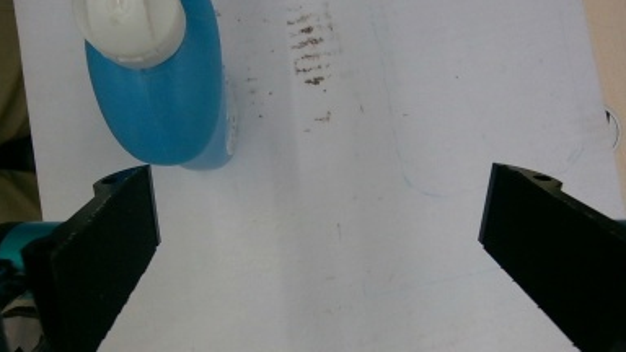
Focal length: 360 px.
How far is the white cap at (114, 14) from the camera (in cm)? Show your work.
Actual size ≈ 2.9 cm
Opposite edges: (74, 14), (183, 14)
Size in the image = 183 - 74 = 109 px
Distance = focal length * actual size / size in the image = 360 * 2.9 / 109 = 9.6 cm
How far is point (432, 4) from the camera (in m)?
0.318
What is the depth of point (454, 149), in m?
0.312
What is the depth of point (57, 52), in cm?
29.2
